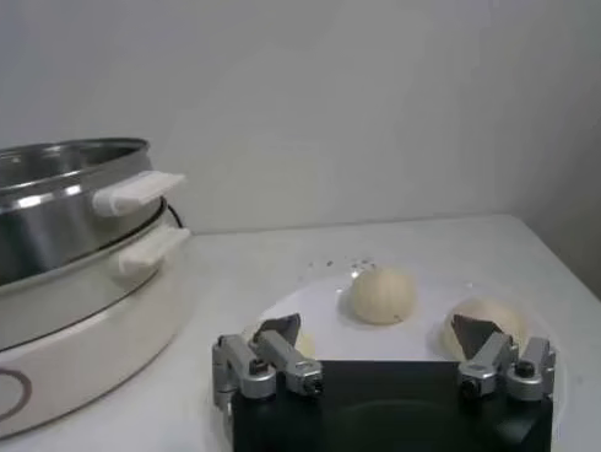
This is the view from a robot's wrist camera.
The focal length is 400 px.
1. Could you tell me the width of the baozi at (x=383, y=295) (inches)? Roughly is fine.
About 3 inches.
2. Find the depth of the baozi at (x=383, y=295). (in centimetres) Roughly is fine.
About 46 centimetres.
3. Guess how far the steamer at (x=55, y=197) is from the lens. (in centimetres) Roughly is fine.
About 32 centimetres.
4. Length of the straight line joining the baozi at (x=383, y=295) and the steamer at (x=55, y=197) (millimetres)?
About 324 millimetres.
